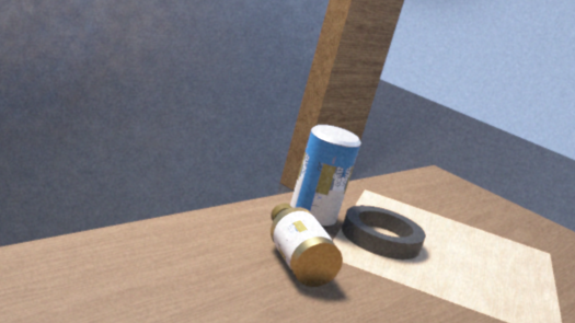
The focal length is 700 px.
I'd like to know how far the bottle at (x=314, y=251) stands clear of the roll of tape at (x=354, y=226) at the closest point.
3.2 inches
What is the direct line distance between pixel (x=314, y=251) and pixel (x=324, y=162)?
6.9 inches
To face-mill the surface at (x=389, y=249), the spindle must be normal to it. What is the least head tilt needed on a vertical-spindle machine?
90°
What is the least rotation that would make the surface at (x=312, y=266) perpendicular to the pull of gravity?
90°
